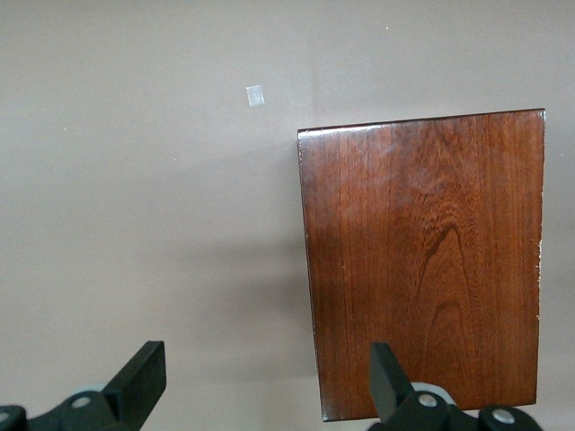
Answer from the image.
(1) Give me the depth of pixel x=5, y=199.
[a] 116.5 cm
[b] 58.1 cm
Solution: b
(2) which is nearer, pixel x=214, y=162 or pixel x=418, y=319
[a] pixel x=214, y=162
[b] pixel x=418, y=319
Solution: b
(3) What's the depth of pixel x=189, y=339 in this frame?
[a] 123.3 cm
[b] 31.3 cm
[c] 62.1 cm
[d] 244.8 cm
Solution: c
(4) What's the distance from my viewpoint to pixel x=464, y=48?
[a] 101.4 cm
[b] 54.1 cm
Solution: b
